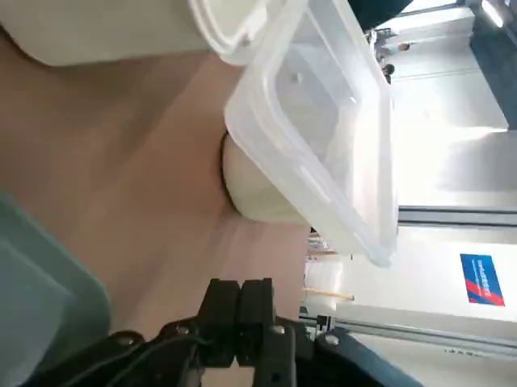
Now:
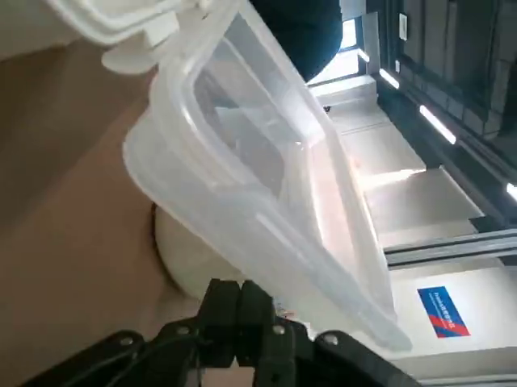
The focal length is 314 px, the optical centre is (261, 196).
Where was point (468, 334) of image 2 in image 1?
[502, 305]
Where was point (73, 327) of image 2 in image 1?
[167, 219]
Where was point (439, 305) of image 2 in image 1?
[480, 272]
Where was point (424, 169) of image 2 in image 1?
[505, 129]
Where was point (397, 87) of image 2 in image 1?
[499, 25]
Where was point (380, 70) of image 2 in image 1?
[483, 2]
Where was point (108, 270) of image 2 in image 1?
[189, 184]
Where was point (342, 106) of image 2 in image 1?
[428, 44]
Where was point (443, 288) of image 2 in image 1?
[489, 257]
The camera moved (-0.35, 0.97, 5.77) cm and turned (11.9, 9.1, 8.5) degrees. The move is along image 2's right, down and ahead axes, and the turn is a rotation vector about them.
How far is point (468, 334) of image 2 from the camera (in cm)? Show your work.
In image 1: (502, 305)
Lens distortion: small
Corrected for the turn = (502, 305) rotated by (-11.9, -9.1, -8.5) degrees = (463, 334)
Shift in x = 463 - 468 = -5 px, too small to triangulate
Depth ≈ 327.2 cm
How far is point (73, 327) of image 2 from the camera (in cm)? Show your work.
In image 1: (167, 219)
Lens distortion: small
Corrected for the turn = (167, 219) rotated by (-11.9, -9.1, -8.5) degrees = (114, 310)
Shift in x = 114 - 73 = 41 px
Pixels from centre = 114 - 261 = -147 px
Depth = (focal length * move right - pixels from centre * move ahead) / shift = (314 * (-0.35) - (-147) * 5.77) / 41 = (-109.9 - (-848.19)) / 41 = 738.29 / 41 = 18.0 cm
